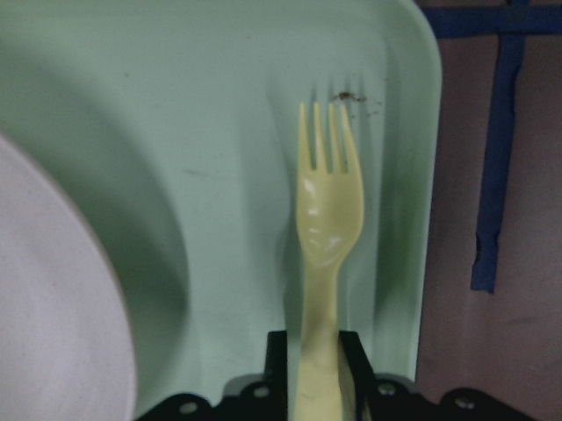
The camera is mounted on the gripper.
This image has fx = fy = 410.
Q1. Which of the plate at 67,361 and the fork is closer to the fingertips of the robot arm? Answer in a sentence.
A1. Closest is the fork.

